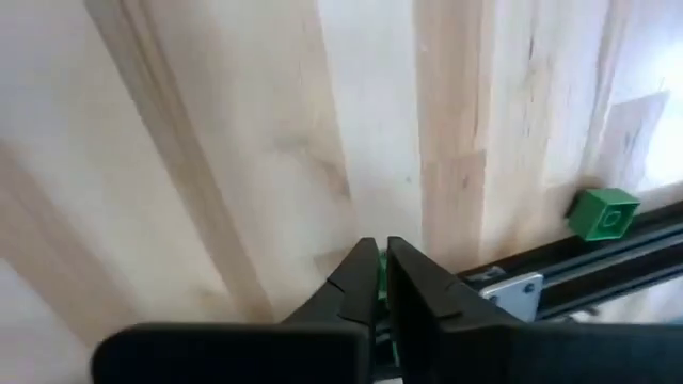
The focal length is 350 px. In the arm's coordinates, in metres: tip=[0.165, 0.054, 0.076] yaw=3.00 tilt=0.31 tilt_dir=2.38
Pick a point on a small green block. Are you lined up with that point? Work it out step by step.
Small green block: pixel (601, 217)
Where the gripper would land: (328, 154)
Offset right in the picture ≈ 0.178 m
Offset up in the picture ≈ -0.055 m
Picture right, in the arm's axes = (cos(yaw), sin(yaw)) = (cos(3.00), sin(3.00)) = (-0.990, 0.141)
Picture up, in the arm's axes = (-sin(yaw), cos(yaw)) = (-0.141, -0.990)
Move = offset right × picture right + offset up × picture up = 0.178 × (-0.990, 0.141) + (-0.055) × (-0.141, -0.990) = (-0.168, 0.080) m
Goal = tip + move = (0.165, 0.054) + (-0.168, 0.080) = (-0.003, 0.134) m
Distance to move = √((-0.168)² + 0.080²) = 0.186 m
Lined up (within 0.02 m)? 0.186 ≥ 0.02, so no
